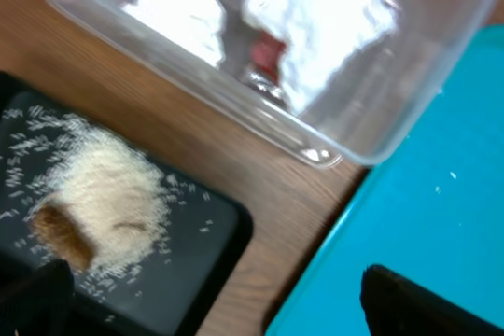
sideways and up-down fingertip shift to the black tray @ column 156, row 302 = left: 6.2 cm, down: 18.0 cm
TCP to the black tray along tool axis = 14.1 cm
